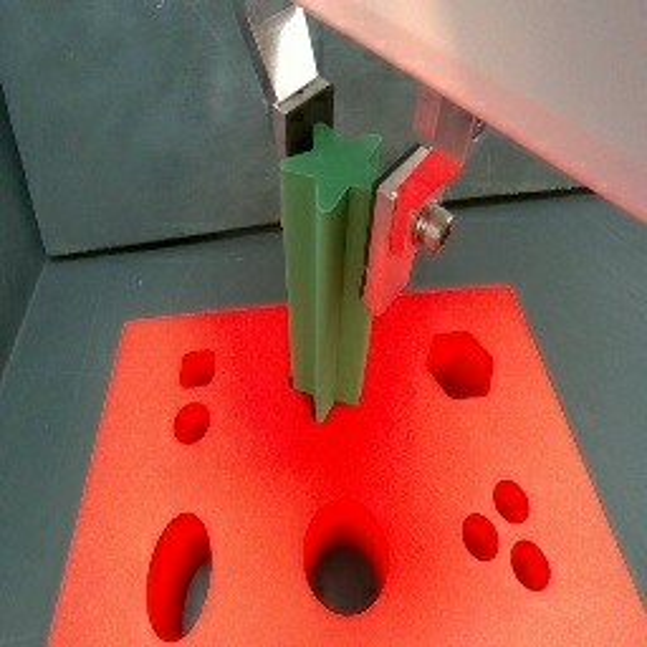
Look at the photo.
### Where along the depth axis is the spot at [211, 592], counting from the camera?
The camera is 157 mm from the spot at [211, 592].

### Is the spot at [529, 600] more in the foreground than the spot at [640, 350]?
yes

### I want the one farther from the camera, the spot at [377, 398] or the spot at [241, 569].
It would be the spot at [377, 398].

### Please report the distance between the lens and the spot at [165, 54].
I'd say 312 mm.

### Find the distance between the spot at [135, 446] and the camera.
Looks like 190 mm.

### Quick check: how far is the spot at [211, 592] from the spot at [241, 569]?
It's about 13 mm.

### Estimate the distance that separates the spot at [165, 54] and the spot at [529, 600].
They're about 354 mm apart.

